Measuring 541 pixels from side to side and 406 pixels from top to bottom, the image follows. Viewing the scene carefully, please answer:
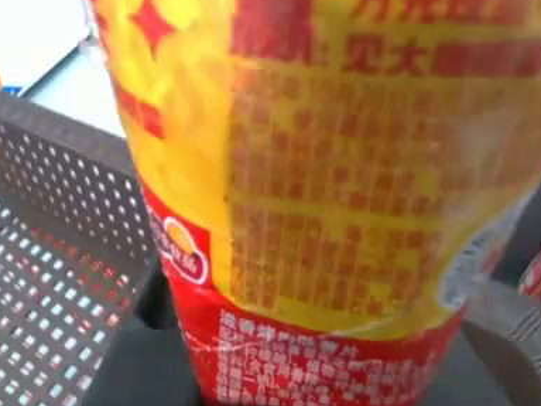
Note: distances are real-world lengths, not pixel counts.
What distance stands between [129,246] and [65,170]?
0.183ft

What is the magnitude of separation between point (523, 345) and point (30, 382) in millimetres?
234

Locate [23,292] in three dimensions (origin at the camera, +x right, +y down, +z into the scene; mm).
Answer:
(-151, 55, 276)

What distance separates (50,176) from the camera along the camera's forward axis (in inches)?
10.56

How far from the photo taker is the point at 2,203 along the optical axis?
0.316 m

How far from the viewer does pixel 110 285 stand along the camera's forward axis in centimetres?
27.8

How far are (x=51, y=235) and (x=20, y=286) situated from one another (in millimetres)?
38

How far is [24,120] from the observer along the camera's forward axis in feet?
0.841

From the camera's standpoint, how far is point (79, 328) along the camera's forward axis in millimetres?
260

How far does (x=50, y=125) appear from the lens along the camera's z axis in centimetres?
25.5

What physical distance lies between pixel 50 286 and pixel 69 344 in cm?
4.3

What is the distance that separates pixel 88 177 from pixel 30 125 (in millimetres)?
47

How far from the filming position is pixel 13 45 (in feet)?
5.161

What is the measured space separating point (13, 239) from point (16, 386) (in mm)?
102

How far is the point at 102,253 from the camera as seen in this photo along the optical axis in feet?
0.930

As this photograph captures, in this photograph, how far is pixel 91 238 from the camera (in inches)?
11.10

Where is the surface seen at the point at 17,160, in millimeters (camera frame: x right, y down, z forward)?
(-154, -26, 277)

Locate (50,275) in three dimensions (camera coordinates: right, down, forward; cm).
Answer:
(-13.8, 4.5, 28.4)
